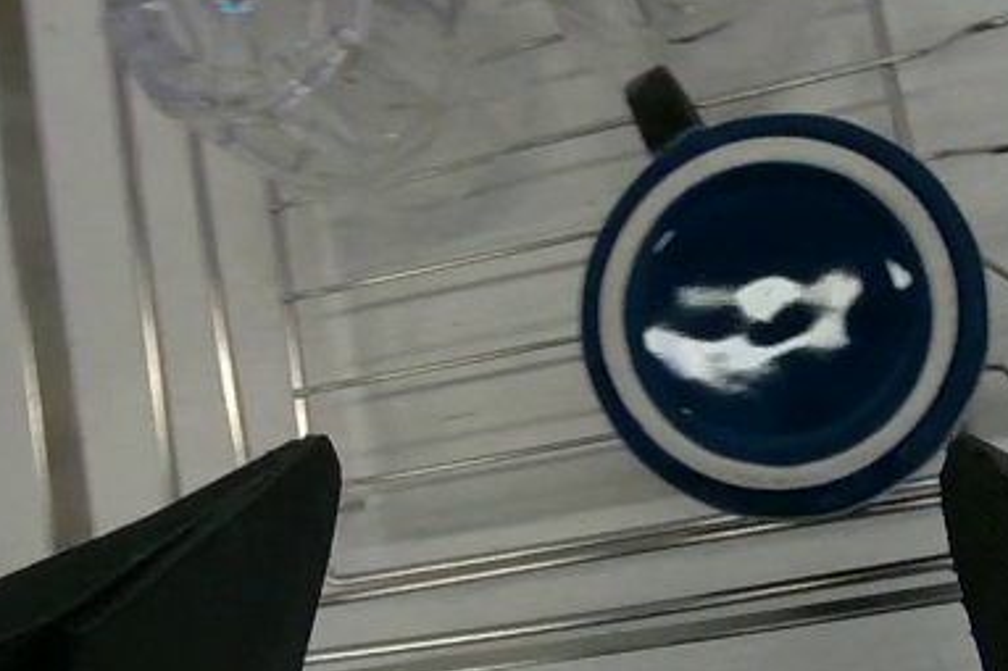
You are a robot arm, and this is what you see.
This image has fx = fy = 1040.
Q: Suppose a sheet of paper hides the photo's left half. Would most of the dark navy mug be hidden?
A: no
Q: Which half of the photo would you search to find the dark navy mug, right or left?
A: right
